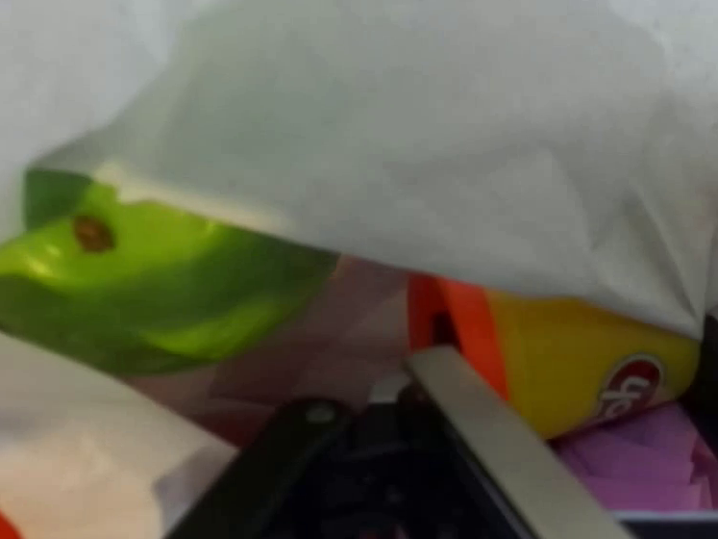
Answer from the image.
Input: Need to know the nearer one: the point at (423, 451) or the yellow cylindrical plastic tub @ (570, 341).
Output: The point at (423, 451)
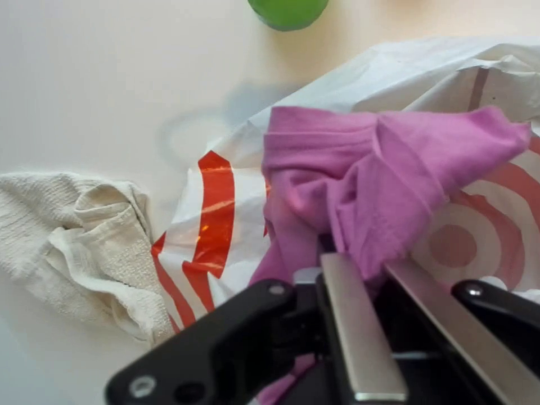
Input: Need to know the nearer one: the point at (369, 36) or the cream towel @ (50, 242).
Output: The point at (369, 36)
